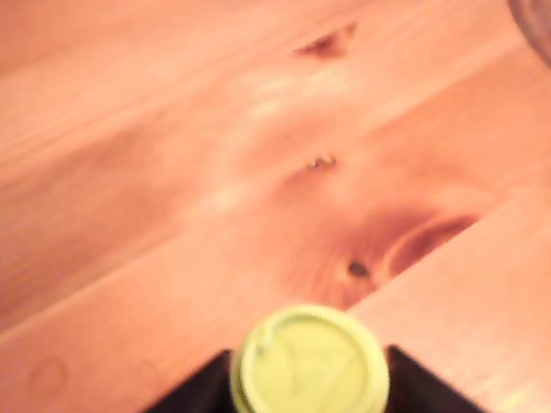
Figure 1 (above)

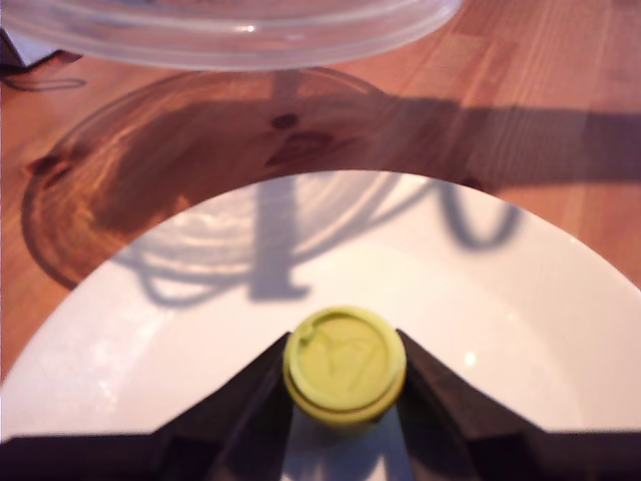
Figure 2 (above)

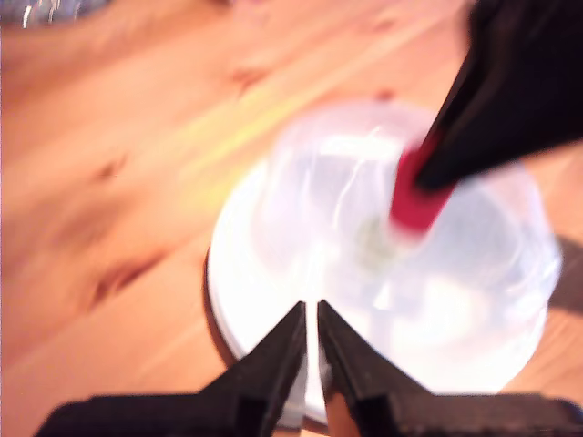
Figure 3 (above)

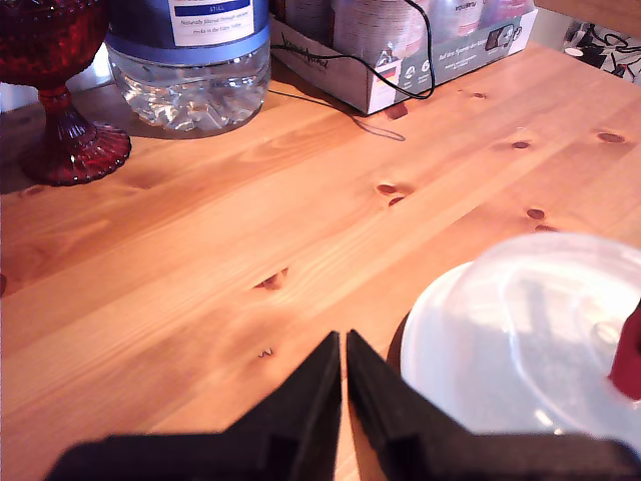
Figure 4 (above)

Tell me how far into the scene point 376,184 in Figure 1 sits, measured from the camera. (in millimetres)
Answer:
Roughly 176 millimeters
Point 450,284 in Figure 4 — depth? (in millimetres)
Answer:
Roughly 312 millimeters
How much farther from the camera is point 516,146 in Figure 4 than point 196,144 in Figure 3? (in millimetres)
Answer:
146 millimeters
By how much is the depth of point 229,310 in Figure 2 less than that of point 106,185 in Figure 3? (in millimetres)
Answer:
136 millimeters
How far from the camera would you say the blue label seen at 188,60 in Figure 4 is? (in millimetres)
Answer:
Roughly 385 millimeters
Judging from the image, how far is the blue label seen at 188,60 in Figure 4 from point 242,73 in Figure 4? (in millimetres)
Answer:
Roughly 57 millimeters
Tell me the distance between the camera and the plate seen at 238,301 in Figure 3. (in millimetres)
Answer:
Roughly 243 millimeters
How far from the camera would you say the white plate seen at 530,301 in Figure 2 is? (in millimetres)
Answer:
Roughly 154 millimeters
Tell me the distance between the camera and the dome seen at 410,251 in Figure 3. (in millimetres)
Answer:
Roughly 278 millimeters
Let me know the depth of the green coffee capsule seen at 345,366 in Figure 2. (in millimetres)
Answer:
Roughly 108 millimeters
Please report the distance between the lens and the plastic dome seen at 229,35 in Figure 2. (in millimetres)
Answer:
Roughly 120 millimeters
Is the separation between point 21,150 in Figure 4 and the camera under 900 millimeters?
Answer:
Yes
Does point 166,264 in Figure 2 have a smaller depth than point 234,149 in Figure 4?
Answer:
Yes
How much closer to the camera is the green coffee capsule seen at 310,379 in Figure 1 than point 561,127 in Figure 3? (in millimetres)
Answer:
46 millimeters
